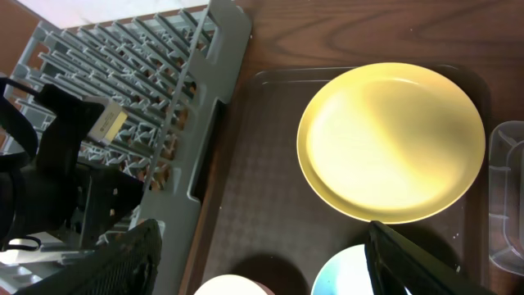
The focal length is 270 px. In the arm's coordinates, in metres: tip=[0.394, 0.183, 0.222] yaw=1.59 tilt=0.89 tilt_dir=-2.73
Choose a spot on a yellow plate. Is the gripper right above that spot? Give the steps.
Yellow plate: at (391, 140)
Going straight down, the gripper lands at: (343, 248)
Gap right in the image: about 0.060 m
Gap up in the image: about 0.115 m
Image right, in the arm's axes = (cos(yaw), sin(yaw)) = (cos(1.59), sin(1.59)) = (-0.019, 1.000)
Image up, in the arm's axes = (-sin(yaw), cos(yaw)) = (-1.000, -0.019)
Move = gap right * image right + gap up * image up = 0.060 * (-0.019, 1.000) + 0.115 * (-1.000, -0.019) = (-0.116, 0.058) m
Target = tip + move = (0.394, 0.183) + (-0.116, 0.058) = (0.278, 0.241) m
Length of the move = sqrt((-0.116)^2 + 0.058^2) = 0.130 m
Lined up (within 0.02 m)? 0.130 >= 0.02, so no
